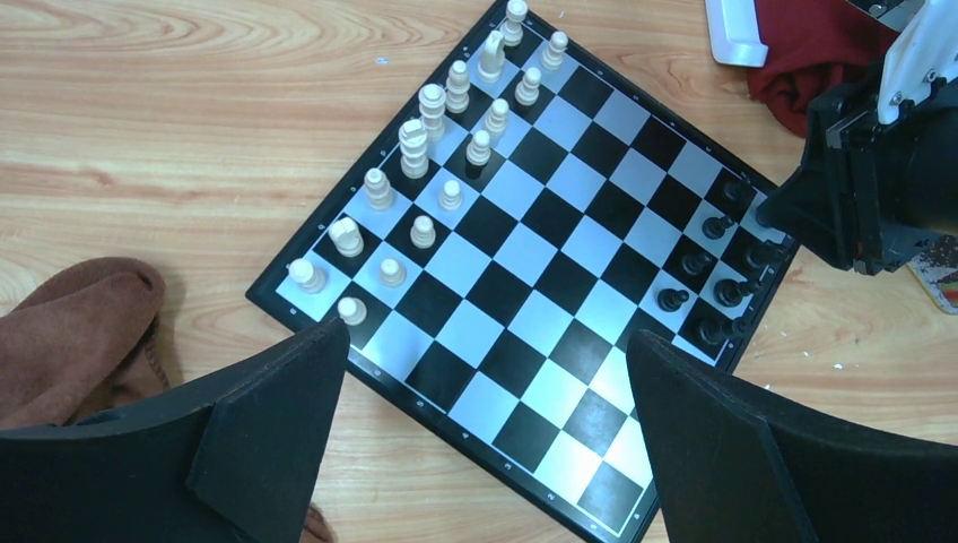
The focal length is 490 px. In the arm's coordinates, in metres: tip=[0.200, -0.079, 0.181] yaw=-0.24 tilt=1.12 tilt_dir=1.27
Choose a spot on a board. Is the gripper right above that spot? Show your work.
Board: pixel (490, 342)
Going straight down, the gripper lands at: (455, 366)
Error right in the picture ≈ 0.021 m
Error up in the picture ≈ 0.015 m
Picture right, in the arm's axes = (cos(yaw), sin(yaw)) = (cos(-0.24), sin(-0.24)) = (0.971, -0.238)
Picture up, in the arm's axes = (-sin(yaw), cos(yaw)) = (0.238, 0.971)
Move = error right · picture right + error up · picture up = 0.021 · (0.971, -0.238) + 0.015 · (0.238, 0.971) = (0.024, 0.010) m
Goal = tip + move = (0.200, -0.079) + (0.024, 0.010) = (0.224, -0.069) m
Distance to move = √(0.024² + 0.010²) = 0.026 m
Lined up (within 0.02 m)? 0.026 ≥ 0.02, so no
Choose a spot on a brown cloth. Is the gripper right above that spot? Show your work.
Brown cloth: pixel (81, 367)
Going straight down, the gripper lands at: (455, 366)
Error right in the picture ≈ -0.200 m
Error up in the picture ≈ -0.009 m
Picture right, in the arm's axes = (cos(yaw), sin(yaw)) = (cos(-0.24), sin(-0.24)) = (0.971, -0.238)
Picture up, in the arm's axes = (-sin(yaw), cos(yaw)) = (0.238, 0.971)
Move = error right · picture right + error up · picture up = -0.200 · (0.971, -0.238) + (-0.009) · (0.238, 0.971) = (-0.196, 0.039) m
Goal = tip + move = (0.200, -0.079) + (-0.196, 0.039) = (0.004, -0.040) m
Distance to move = √((-0.196)² + 0.039²) = 0.200 m
Lined up (within 0.02 m)? 0.200 ≥ 0.02, so no
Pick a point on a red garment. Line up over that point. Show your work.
Red garment: pixel (822, 39)
Going straight down, the gripper lands at: (455, 366)
Error right in the picture ≈ 0.243 m
Error up in the picture ≈ 0.226 m
Picture right, in the arm's axes = (cos(yaw), sin(yaw)) = (cos(-0.24), sin(-0.24)) = (0.971, -0.238)
Picture up, in the arm's axes = (-sin(yaw), cos(yaw)) = (0.238, 0.971)
Move = error right · picture right + error up · picture up = 0.243 · (0.971, -0.238) + 0.226 · (0.238, 0.971) = (0.290, 0.162) m
Goal = tip + move = (0.200, -0.079) + (0.290, 0.162) = (0.490, 0.083) m
Distance to move = √(0.290² + 0.162²) = 0.332 m
Already lined up (within 0.02 m)? 0.332 ≥ 0.02, so no
